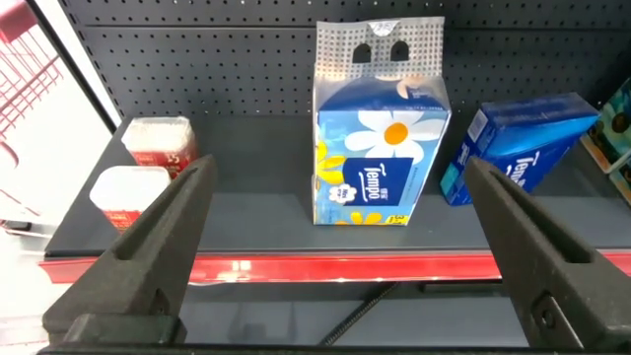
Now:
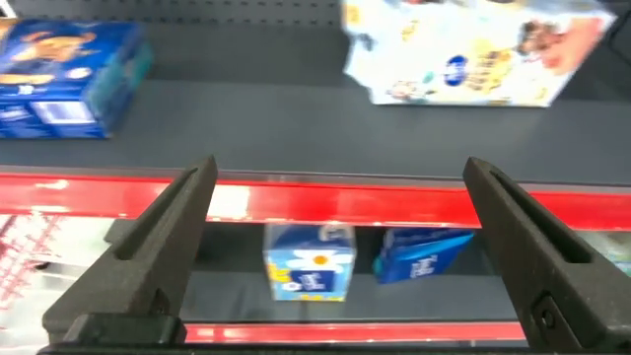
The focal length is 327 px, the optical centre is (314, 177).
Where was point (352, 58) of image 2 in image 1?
out of view
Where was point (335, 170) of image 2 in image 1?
out of view
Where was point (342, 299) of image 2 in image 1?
[407, 220]
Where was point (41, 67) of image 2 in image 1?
out of view
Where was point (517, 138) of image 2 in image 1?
out of view
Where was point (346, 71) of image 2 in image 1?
out of view
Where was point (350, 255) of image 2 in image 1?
[439, 124]
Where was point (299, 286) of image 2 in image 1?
[353, 194]
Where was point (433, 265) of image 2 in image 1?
[529, 174]
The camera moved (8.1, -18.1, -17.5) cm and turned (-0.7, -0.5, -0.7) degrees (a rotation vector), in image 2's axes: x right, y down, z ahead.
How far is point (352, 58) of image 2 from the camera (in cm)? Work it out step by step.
In image 1: out of view, so can't triangulate
Depth by eye ≈ 39.9 cm
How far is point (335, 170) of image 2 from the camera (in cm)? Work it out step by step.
In image 1: out of view, so can't triangulate
Depth by eye ≈ 30.7 cm
